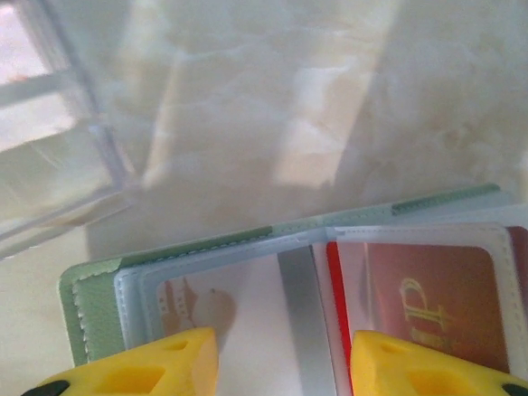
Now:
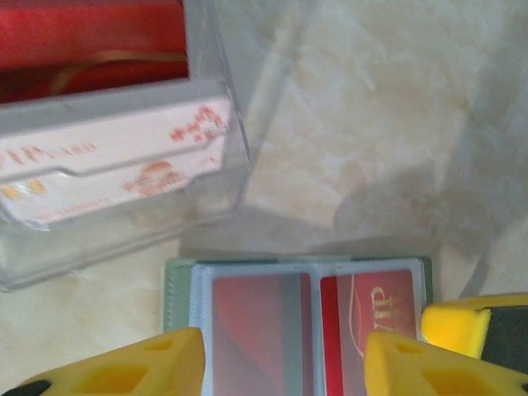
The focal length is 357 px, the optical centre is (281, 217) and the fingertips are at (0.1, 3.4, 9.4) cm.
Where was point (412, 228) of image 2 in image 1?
[449, 178]
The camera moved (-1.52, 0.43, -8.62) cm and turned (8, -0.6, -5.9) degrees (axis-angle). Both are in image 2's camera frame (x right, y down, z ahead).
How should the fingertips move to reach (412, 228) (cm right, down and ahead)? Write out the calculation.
Match in image 1: (449, 178)
Lens distortion: small
Without the rotation = (449, 178) rotated by (-8, 0.6, 5.9) degrees = (454, 246)
Parallax in x = 454 - 412 = 42 px
Pixels from centre = 454 - 281 = 173 px
Depth = (focal length × move right - pixels from centre × move ahead) / parallax = (357 × (-1.52) - 173 × (-8.62)) / 42 = (-542.64 - (-1491.26)) / 42 = 948.62 / 42 = 22.6 cm
Right of the camera = (x - centre x) × depth / focal length = (412 - 281) × 22.6 / 357 = 8.3 cm
Down from the camera = (y - centre y) × depth / focal length = (228 - 217) × 22.6 / 357 = 0.7 cm
Offset = (right, down, depth) - fingertips = (8.3, 0.7, 22.6) - (0.1, 3.4, 9.4) = (8.2, -2.7, 13.2) cm
Between the fingers? no
